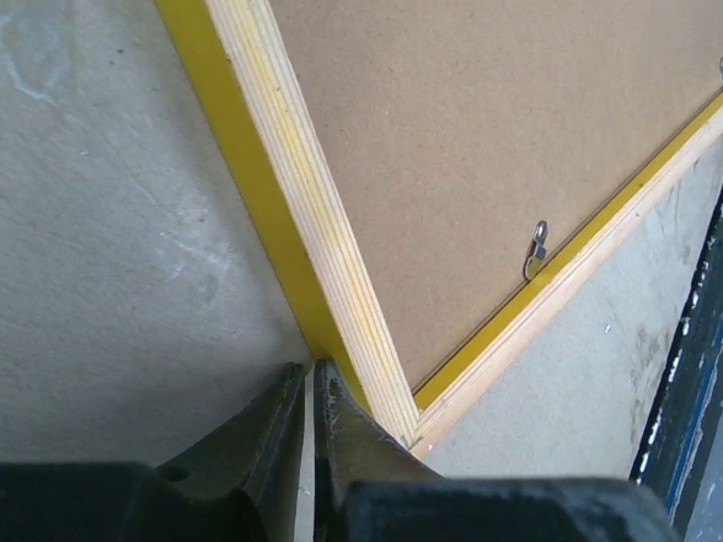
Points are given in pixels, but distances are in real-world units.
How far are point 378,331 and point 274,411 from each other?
0.049m

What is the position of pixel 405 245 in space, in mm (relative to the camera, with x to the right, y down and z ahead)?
(13, -8, 166)

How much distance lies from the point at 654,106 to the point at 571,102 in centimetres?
8.1

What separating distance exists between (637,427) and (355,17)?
0.302 metres

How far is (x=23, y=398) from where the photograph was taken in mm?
105

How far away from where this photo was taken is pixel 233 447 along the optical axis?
83mm

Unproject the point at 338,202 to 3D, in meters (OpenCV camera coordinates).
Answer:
(-0.006, -0.017, 0.133)

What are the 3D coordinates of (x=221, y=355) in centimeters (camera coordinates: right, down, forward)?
(-3.6, 2.2, 13.4)

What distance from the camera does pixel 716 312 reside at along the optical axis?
386mm

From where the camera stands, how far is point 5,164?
0.322ft

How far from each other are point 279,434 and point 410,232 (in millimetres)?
89

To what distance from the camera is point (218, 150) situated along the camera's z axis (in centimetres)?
12.6

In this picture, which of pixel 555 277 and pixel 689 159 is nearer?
pixel 555 277

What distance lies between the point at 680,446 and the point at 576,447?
148 mm

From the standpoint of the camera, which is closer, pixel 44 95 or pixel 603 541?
pixel 603 541

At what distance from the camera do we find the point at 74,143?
0.347 ft

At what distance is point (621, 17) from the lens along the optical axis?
0.772 ft

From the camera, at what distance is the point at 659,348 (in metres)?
0.337

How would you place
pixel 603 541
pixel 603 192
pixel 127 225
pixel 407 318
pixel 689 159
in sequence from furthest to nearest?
pixel 689 159 > pixel 603 192 > pixel 407 318 > pixel 127 225 > pixel 603 541

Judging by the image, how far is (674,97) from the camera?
282mm

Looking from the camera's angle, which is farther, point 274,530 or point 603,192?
point 603,192

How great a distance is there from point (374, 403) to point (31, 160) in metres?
0.101

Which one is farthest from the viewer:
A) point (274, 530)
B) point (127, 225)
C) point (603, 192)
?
point (603, 192)
